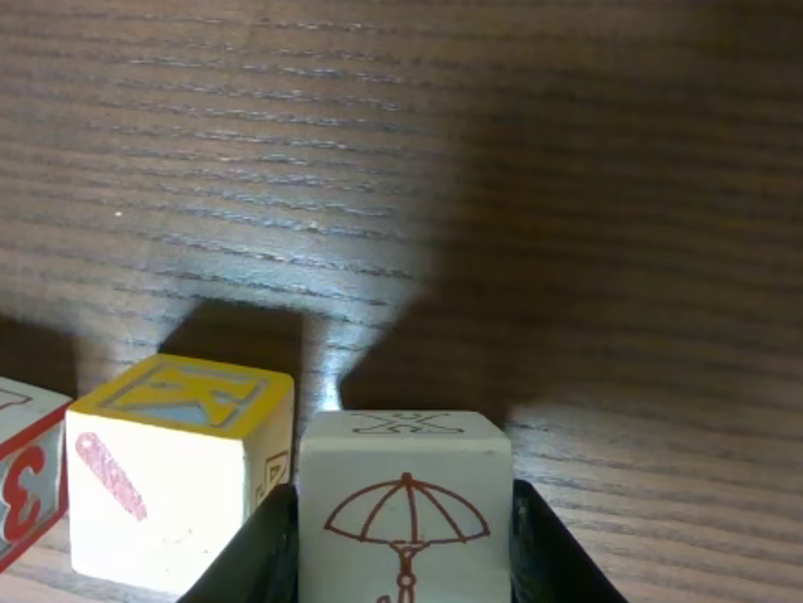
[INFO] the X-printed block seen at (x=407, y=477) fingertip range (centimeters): 1.5
